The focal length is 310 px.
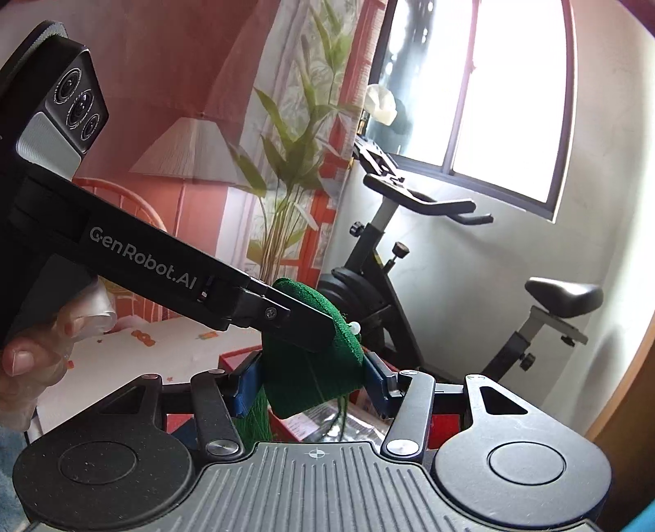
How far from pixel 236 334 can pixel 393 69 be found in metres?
1.52

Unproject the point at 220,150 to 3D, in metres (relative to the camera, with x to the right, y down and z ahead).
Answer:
(-0.193, -0.275, 0.561)

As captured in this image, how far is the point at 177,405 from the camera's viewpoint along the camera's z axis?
0.295ft

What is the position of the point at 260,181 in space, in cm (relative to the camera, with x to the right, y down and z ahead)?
(-12.5, -24.1, 67.6)

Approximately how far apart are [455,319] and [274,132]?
92.5 centimetres

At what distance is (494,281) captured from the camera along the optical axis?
3.221 feet

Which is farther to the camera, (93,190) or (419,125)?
(419,125)

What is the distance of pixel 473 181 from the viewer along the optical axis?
3.630ft

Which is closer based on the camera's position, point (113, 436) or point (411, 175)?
point (113, 436)

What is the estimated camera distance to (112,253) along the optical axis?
2.87 inches

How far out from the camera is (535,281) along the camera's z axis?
66.9 cm

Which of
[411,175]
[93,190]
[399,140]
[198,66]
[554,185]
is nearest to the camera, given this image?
[93,190]

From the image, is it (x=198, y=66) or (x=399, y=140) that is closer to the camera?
(x=198, y=66)

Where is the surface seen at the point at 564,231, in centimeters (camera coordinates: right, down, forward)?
(87.4, -18.8, 78.8)

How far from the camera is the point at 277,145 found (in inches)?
26.05

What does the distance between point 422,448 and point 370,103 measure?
1.45 m

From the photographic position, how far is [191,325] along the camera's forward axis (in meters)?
0.65

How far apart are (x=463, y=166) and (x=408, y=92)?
496 mm

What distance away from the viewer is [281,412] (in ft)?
0.47

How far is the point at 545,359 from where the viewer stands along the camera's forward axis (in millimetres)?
865

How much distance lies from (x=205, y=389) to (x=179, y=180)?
54.5 centimetres

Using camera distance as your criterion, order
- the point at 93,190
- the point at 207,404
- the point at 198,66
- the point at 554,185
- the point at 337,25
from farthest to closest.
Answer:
the point at 554,185 → the point at 337,25 → the point at 198,66 → the point at 93,190 → the point at 207,404

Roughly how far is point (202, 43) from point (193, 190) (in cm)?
30.4
